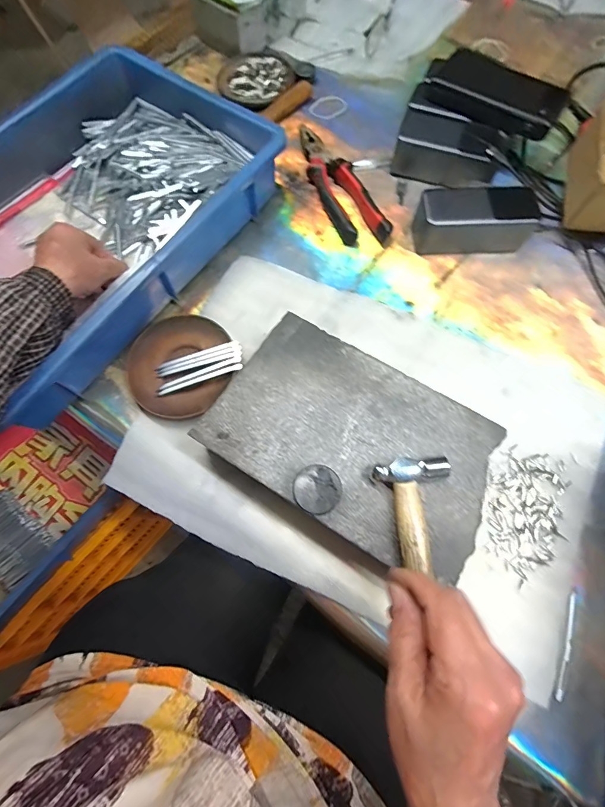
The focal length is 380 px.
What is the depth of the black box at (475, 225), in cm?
44.7
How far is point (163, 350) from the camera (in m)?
0.404
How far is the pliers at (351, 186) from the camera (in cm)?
49.3
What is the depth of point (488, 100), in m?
0.455
